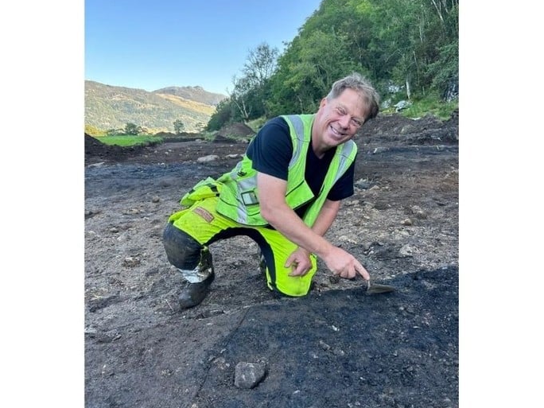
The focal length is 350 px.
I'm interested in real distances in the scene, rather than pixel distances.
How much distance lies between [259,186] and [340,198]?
0.45 meters

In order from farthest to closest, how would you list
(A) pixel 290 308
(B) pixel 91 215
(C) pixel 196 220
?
1. (B) pixel 91 215
2. (C) pixel 196 220
3. (A) pixel 290 308

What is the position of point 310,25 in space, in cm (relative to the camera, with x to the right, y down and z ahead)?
(43, -199, 388)

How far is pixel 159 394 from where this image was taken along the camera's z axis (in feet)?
3.00

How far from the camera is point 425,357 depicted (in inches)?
40.7

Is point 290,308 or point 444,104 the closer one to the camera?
point 290,308

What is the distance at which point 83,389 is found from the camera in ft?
2.09

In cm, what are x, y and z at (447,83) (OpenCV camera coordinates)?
(85, -59, 171)

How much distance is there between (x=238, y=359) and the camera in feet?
3.32

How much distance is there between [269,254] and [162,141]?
381 inches

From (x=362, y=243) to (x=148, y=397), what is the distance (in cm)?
148

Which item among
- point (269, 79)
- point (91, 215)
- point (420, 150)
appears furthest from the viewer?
point (269, 79)

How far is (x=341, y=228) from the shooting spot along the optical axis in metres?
2.37

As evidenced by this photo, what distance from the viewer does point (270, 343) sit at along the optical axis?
1068 millimetres

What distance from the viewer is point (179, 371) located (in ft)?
3.24

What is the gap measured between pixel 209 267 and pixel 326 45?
3.00m

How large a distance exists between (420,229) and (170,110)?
1711 millimetres

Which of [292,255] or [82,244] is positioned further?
[292,255]

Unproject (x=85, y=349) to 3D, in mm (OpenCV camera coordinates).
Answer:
(-610, 476, 1121)

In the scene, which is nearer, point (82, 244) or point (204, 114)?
point (82, 244)

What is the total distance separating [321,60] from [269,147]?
3.11 m

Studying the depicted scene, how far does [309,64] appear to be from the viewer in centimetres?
429

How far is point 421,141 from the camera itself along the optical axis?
5.46 meters
